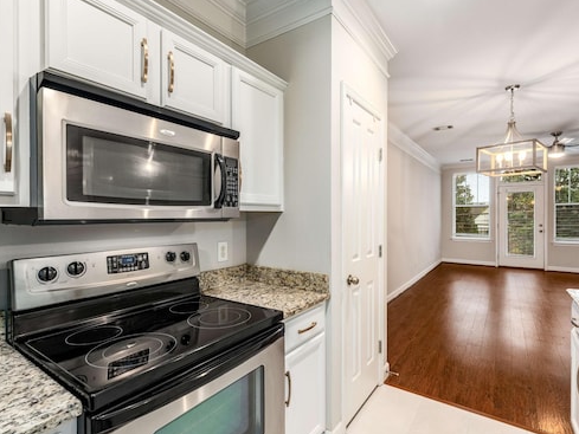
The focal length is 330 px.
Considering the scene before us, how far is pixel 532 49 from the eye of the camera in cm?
251

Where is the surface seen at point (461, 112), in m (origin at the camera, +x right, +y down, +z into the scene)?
(2.16, -1.31, 4.07)

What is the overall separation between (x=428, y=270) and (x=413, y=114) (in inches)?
160

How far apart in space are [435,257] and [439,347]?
16.3 feet

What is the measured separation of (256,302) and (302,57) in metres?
1.38

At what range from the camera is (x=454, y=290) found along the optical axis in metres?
5.46

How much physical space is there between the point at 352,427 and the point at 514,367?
1.70 metres

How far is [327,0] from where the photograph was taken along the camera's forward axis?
176cm

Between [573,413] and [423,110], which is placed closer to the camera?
[573,413]

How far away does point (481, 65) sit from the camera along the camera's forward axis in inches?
110

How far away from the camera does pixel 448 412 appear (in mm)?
2133

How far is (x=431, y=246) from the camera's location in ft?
24.1

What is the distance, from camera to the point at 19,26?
0.97 m

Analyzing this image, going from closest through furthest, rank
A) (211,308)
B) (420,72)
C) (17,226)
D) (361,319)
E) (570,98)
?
(17,226) < (211,308) < (361,319) < (420,72) < (570,98)

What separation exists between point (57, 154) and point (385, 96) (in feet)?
7.47

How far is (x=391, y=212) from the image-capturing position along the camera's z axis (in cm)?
484

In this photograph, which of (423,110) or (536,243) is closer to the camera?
(423,110)

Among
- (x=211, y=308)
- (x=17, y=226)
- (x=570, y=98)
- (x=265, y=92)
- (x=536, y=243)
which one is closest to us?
(x=17, y=226)

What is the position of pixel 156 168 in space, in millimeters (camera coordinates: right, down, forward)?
(-507, -186, 1268)

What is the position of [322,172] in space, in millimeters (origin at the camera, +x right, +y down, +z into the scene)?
(183, -247, 1794)

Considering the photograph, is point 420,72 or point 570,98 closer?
point 420,72

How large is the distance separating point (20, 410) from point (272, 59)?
6.42 ft

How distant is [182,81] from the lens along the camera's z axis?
140cm
